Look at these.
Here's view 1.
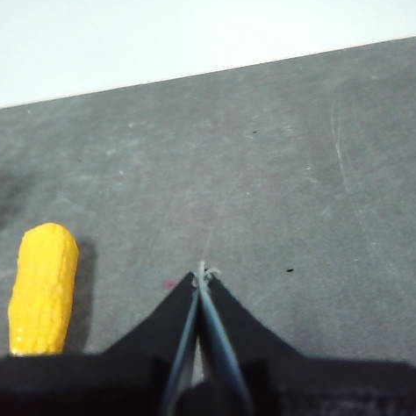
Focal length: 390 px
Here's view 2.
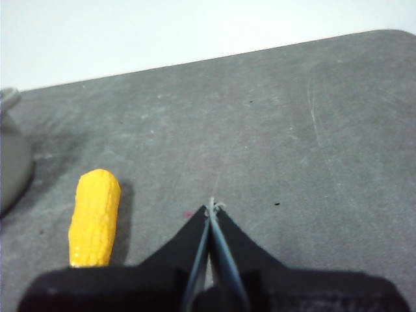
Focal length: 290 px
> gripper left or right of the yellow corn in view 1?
right
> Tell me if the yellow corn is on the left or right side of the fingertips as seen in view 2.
left
